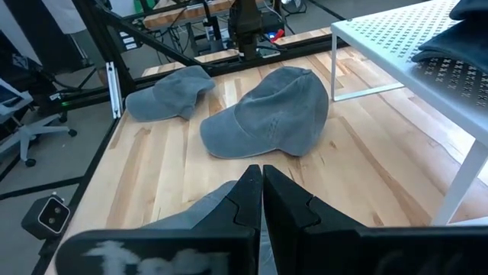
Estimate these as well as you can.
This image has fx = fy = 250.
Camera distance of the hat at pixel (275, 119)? Approx. 40.6 centimetres.
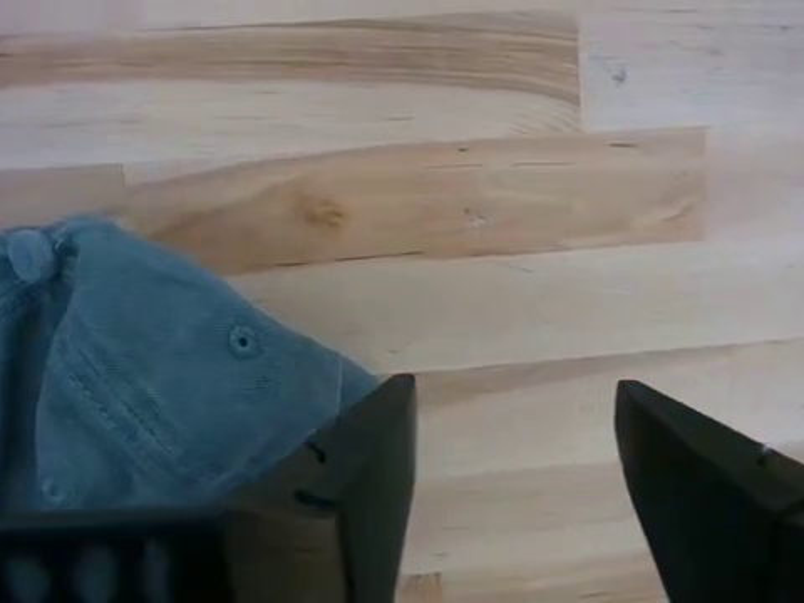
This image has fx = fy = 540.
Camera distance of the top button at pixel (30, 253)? Approx. 17.7 centimetres.
